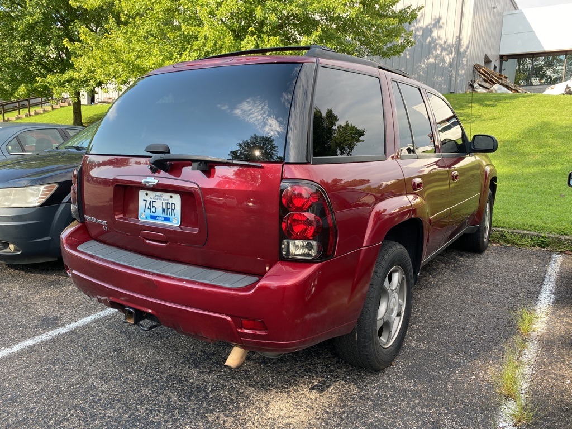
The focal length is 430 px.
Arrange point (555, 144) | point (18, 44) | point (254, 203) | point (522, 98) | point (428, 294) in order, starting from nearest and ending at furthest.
point (254, 203) → point (428, 294) → point (555, 144) → point (18, 44) → point (522, 98)

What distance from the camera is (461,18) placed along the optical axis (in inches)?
901

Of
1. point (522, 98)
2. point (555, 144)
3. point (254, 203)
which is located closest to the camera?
point (254, 203)

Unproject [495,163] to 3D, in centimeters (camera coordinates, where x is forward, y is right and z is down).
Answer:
(1171, 573, -140)

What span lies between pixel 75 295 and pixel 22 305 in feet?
1.36

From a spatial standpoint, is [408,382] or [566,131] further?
[566,131]

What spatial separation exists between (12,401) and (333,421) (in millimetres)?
1773

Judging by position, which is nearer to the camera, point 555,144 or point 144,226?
point 144,226

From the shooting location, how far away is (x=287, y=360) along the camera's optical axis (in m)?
2.83

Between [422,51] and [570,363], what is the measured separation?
24557 millimetres

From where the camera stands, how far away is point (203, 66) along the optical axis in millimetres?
2445

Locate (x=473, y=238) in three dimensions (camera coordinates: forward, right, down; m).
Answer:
(5.03, 2.21, 0.29)

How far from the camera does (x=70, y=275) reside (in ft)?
8.86

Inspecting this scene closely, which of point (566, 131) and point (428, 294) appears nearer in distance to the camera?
point (428, 294)

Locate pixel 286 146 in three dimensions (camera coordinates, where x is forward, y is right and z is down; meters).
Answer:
(2.01, 0.00, -0.32)

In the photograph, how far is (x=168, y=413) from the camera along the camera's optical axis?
226 centimetres

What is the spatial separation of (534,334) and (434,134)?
5.58 feet

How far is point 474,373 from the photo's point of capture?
2627 millimetres

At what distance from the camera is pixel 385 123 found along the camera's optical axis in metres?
2.72

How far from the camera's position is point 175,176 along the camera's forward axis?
7.18 ft

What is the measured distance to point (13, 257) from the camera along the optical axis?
4031mm

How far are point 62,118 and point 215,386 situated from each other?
28.4 metres

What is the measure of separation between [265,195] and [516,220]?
5.32m
